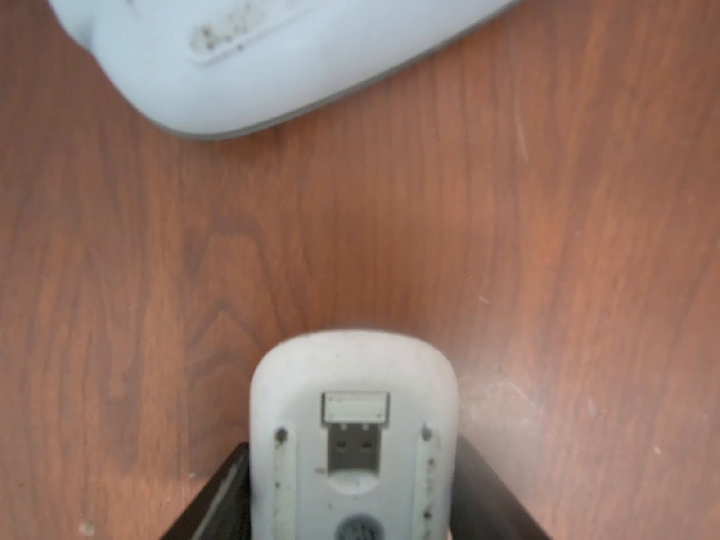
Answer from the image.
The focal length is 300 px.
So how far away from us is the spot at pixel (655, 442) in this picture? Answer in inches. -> About 3.8 inches.
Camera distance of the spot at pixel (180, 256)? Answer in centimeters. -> About 8.8 centimeters.
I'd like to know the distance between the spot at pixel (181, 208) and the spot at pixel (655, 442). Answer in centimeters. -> About 15.9 centimeters.
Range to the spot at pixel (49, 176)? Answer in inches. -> About 3.3 inches.
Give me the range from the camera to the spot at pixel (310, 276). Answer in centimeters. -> About 8.8 centimeters.
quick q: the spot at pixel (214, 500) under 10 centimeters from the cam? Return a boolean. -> True
